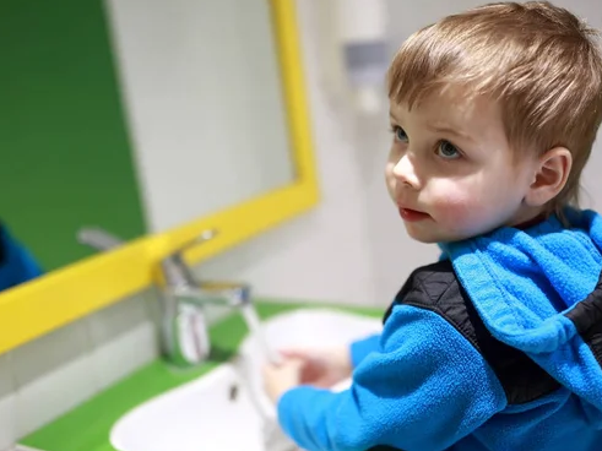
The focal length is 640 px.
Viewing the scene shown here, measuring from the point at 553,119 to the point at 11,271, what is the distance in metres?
0.75

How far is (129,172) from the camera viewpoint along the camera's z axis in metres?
1.23

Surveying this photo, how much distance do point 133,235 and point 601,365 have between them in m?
0.85

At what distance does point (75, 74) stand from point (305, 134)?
0.45 m

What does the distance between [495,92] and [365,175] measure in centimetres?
74

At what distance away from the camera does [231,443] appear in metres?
0.94

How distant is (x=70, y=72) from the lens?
1174mm

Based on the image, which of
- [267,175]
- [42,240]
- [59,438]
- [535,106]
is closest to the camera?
[535,106]

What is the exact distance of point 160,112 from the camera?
1.22 metres

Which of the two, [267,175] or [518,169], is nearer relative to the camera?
[518,169]

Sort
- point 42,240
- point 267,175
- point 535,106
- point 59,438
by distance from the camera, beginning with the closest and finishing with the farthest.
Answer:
point 535,106, point 59,438, point 42,240, point 267,175

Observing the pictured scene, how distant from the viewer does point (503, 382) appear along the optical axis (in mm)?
597

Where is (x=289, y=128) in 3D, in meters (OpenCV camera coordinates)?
(-0.02, -0.20, 1.31)

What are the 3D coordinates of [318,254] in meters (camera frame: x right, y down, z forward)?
(0.04, 0.06, 1.38)

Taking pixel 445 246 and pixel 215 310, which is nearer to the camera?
pixel 445 246

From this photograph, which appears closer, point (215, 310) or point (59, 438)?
point (59, 438)

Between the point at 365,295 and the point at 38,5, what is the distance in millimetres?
848

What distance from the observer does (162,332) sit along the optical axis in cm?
106

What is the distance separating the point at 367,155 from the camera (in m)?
1.32

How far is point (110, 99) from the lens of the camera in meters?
1.21

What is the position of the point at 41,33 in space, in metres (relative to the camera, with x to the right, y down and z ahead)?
(-0.46, -0.34, 1.15)

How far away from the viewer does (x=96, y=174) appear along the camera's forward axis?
1.21 meters

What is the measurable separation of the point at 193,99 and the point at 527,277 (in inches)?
32.0
